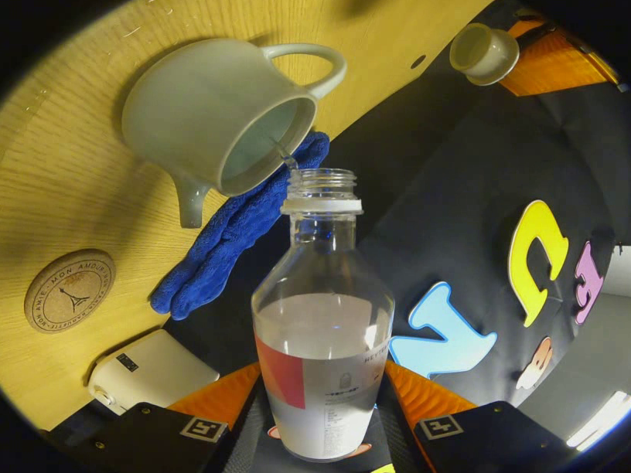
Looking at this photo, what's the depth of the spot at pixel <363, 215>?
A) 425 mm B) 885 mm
A)
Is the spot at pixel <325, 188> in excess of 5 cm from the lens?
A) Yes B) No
A)
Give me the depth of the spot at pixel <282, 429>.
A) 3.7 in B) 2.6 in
A)
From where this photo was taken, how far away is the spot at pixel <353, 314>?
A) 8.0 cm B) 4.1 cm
A)
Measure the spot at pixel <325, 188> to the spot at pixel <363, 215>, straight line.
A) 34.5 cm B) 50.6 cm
A)
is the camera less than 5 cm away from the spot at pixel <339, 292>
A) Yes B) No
B)
